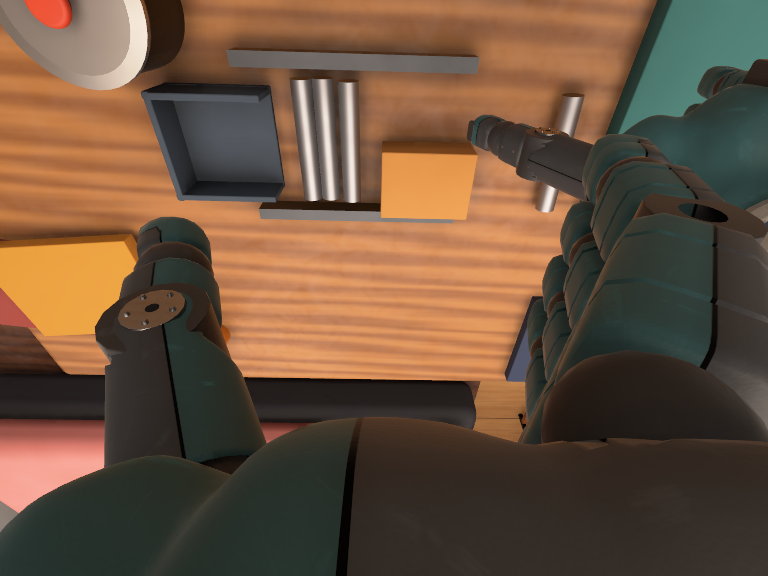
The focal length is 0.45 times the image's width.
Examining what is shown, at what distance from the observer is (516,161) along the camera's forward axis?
28.9 cm

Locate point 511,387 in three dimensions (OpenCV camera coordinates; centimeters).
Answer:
(73.4, 57.3, 208.5)

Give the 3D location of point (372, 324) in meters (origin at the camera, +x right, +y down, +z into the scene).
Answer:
(-0.022, 0.070, 0.698)

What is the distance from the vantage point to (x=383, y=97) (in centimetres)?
45.4

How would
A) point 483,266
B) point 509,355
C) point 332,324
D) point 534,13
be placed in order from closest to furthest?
point 534,13
point 483,266
point 332,324
point 509,355

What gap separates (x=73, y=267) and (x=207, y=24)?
431 millimetres

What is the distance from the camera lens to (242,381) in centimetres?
10.5

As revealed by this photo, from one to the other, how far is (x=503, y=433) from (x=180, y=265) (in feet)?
8.541

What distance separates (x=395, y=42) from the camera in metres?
0.419

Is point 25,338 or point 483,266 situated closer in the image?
point 483,266

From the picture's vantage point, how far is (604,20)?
0.406 metres

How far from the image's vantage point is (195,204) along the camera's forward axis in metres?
0.544

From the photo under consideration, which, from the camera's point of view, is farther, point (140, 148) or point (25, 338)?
point (25, 338)

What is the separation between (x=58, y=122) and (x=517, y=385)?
2.140 meters

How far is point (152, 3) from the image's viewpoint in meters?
0.345

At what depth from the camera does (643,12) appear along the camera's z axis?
0.402 m

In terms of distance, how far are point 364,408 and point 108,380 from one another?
1.206 meters

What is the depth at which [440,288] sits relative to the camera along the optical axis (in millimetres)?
643

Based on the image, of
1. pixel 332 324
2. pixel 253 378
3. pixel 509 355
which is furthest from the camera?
pixel 253 378

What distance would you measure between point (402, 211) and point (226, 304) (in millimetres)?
383

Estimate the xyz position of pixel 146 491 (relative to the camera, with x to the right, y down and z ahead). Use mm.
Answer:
(-30, 26, 46)

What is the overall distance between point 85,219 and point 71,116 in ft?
0.519

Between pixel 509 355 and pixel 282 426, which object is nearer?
pixel 509 355
